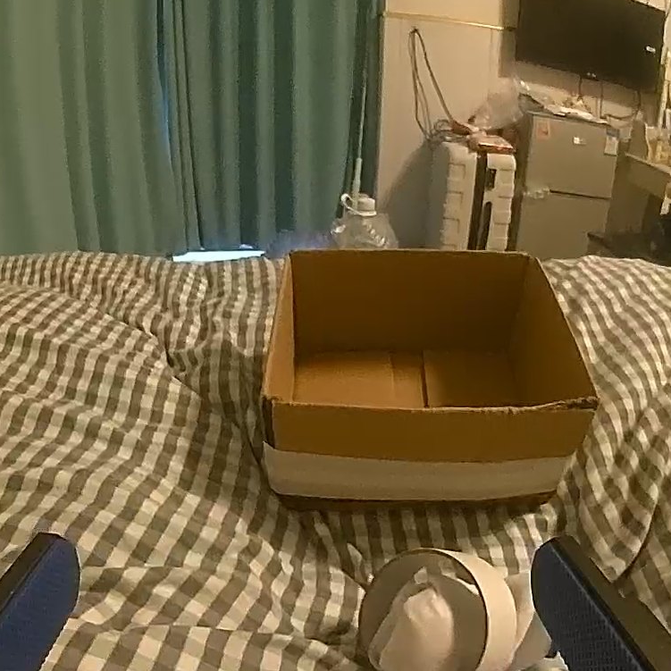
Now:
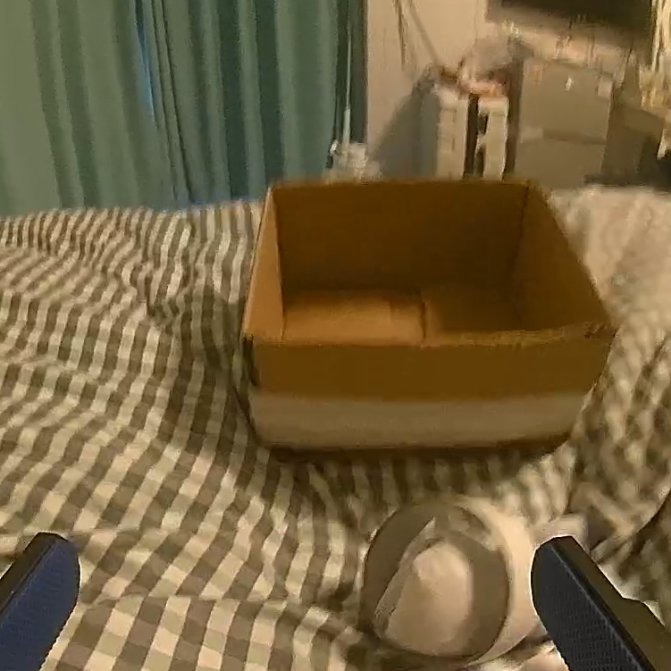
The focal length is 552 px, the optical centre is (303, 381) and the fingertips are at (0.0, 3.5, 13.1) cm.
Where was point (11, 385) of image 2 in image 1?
[43, 427]
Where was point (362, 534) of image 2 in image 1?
[360, 579]
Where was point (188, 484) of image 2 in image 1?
[207, 528]
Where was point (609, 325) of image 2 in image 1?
[594, 396]
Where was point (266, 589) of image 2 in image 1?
[274, 623]
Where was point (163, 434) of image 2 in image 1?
[183, 481]
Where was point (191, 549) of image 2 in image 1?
[210, 587]
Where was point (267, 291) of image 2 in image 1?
[282, 353]
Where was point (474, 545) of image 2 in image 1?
[460, 591]
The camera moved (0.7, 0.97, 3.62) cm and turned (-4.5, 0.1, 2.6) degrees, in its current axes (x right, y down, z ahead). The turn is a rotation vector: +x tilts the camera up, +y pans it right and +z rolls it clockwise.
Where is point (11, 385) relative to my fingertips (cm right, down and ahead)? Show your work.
Same point in image 1: (43, 427)
Lens distortion: too large to triangulate
Estimated depth ~ 31.9 cm
Right of the camera ~ -18.8 cm
Down from the camera ~ 0.3 cm
From the fingertips = (right, down, depth) - fingertips = (-18.8, 0.3, 31.9) - (0.0, 3.5, 13.1) = (-18.8, -3.2, 18.8) cm
Between the fingers? no
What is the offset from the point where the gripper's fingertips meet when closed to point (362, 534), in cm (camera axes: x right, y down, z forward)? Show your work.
Same point in image 1: (360, 579)
Lens distortion: small
Without the rotation = (360, 579) rotated by (4.5, -0.1, -2.6) degrees = (365, 529)
Shift in y = 529 - 534 = -5 px, too small to triangulate
Estimated depth ~ 31.6 cm
Right of the camera ~ 3.5 cm
Down from the camera ~ 9.1 cm
From the fingertips = (right, down, depth) - fingertips = (3.5, 9.1, 31.6) - (0.0, 3.5, 13.1) = (3.5, 5.6, 18.5) cm
Between the fingers? no
